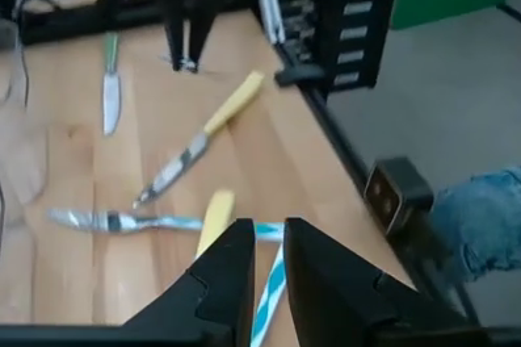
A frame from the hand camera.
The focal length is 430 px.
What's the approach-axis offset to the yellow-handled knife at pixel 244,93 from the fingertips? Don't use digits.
Thirty-nine centimetres.
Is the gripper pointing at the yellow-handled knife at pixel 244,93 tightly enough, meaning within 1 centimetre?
No.
